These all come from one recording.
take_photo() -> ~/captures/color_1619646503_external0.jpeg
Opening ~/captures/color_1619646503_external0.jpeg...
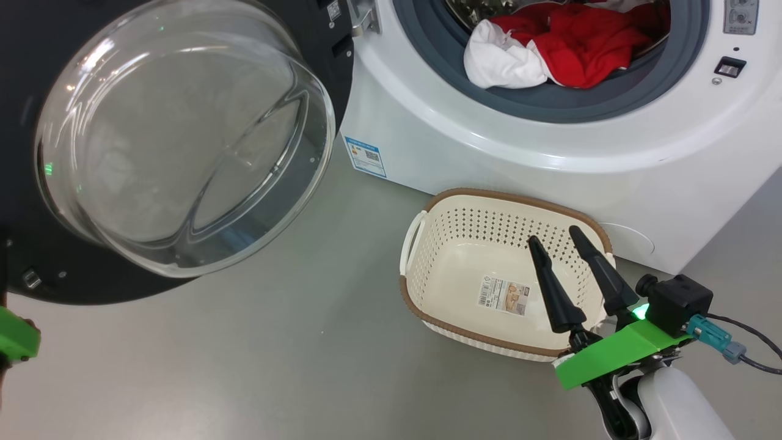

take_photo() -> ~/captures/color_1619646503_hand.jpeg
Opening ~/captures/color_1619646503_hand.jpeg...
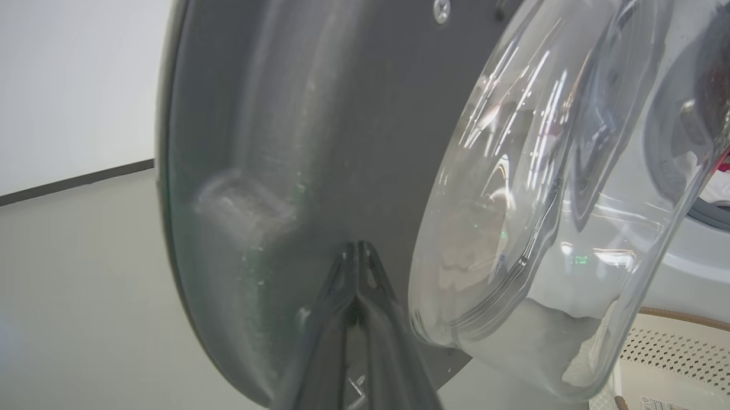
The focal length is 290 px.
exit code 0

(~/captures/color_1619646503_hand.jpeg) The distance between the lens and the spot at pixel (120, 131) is 972 millimeters.
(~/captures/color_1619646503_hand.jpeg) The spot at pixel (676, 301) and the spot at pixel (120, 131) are 1491 millimeters apart.
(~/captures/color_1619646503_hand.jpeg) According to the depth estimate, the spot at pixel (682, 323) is 432 millimeters from the camera.
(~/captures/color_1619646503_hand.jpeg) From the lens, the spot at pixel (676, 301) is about 435 millimeters away.
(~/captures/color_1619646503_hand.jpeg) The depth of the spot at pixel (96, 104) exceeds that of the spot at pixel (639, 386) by 426 millimeters.
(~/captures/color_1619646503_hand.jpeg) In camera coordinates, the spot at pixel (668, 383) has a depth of 469 millimeters.
